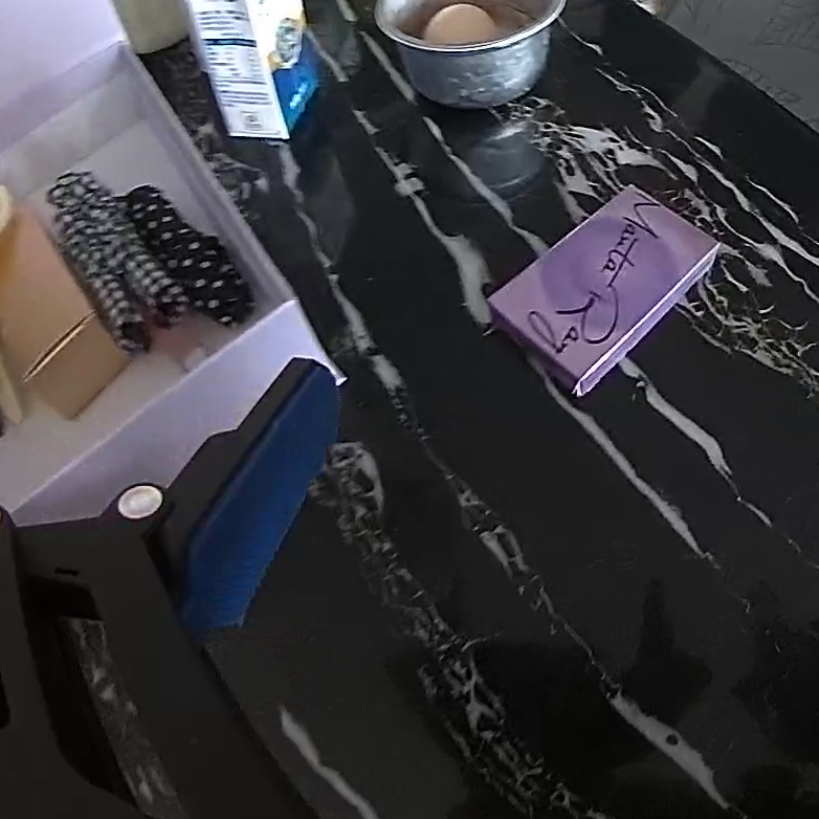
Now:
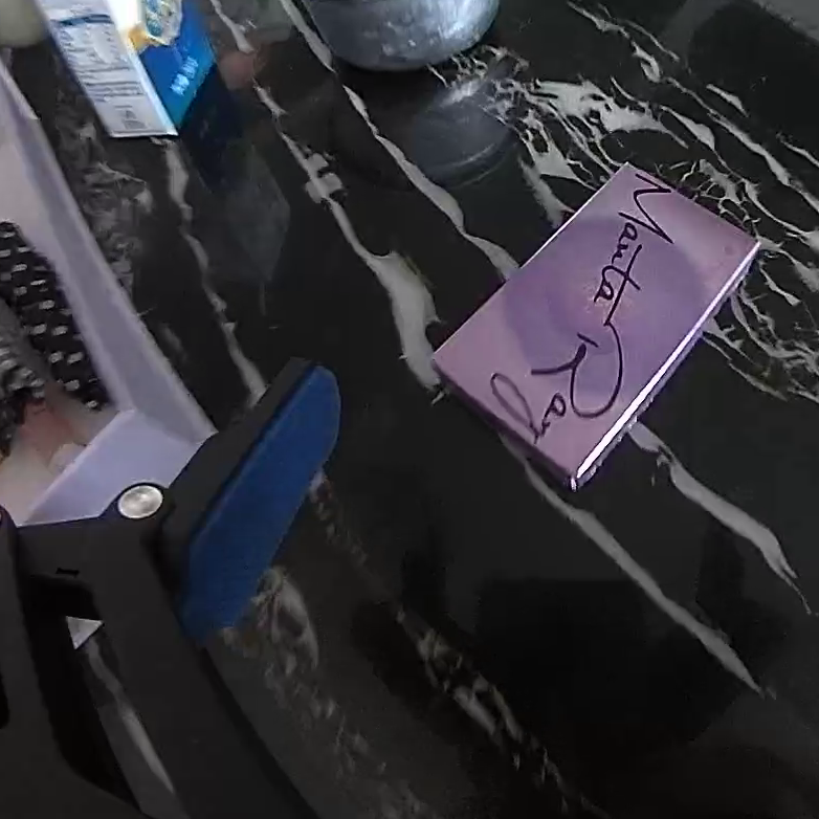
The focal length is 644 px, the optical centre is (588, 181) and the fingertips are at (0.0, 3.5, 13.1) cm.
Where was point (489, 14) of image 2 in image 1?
[537, 72]
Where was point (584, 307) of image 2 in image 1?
[594, 274]
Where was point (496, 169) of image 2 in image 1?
[537, 186]
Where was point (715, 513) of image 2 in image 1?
[676, 424]
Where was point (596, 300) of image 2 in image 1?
[603, 270]
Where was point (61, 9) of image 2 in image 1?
[214, 31]
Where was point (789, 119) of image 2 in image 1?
[754, 165]
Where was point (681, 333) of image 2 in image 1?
[660, 297]
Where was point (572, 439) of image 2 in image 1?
[580, 356]
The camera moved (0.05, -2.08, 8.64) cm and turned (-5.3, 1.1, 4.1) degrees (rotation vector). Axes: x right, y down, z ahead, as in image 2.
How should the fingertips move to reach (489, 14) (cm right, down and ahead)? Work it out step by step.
Same point in image 1: (537, 72)
Lens distortion: too large to triangulate
Depth: about 25.1 cm
Right of the camera: about -4.0 cm
Down from the camera: about -6.7 cm
Offset = (right, down, depth) - fingertips = (-4.0, -6.7, 25.1) - (0.0, 3.5, 13.1) = (-4.0, -10.2, 12.0) cm
Between the fingers? no
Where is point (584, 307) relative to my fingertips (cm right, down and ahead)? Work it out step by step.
Same point in image 1: (594, 274)
Lens distortion: small
Corrected for the turn = (594, 274) rotated by (5.3, -1.1, -4.1) degrees = (586, 214)
Disparity in y = 214 - 307 = -93 px
Pixels from centre = 214 - 181 = 33 px
Depth = (focal length * move down - pixels from centre * move ahead) / disparity = (644 * (-2.08) - 33 * 8.64) / (-93) = (-1339.52 - 285.12) / (-93) = -1624.64 / (-93) = 17.5 cm
Right of the camera = (x - centre x) * depth / focal length = (584 - 588) * 17.5 / 644 = -0.1 cm
Down from the camera = (y - centre y) * depth / focal length = (307 - 181) * 17.5 / 644 = 3.4 cm
Offset = (right, down, depth) - fingertips = (-0.1, 3.4, 17.5) - (0.0, 3.5, 13.1) = (-0.1, -0.1, 4.4) cm
Between the fingers? no
